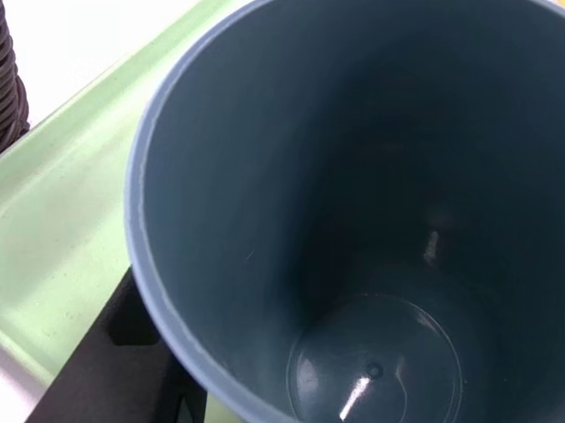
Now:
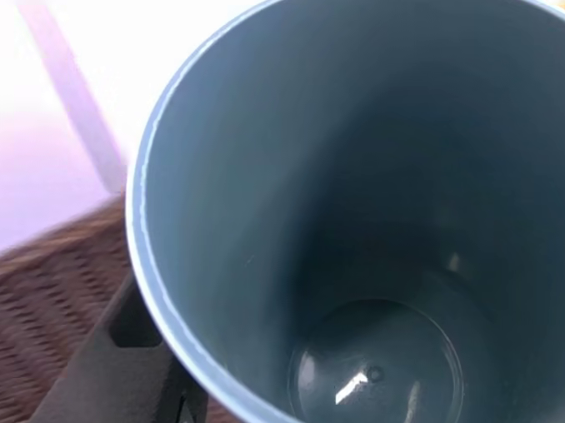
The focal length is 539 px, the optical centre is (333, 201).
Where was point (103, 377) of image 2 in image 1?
on the gripper
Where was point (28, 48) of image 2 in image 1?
out of view
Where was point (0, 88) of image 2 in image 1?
out of view
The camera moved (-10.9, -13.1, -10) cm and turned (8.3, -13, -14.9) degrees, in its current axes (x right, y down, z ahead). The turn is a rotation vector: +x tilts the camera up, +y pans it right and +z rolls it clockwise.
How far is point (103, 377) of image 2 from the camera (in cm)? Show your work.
In image 1: it moves with the camera, so can't triangulate
Depth by eye ≈ 8.1 cm
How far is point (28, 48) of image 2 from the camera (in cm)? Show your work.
In image 1: out of view, so can't triangulate
Depth by eye ≈ 26.2 cm
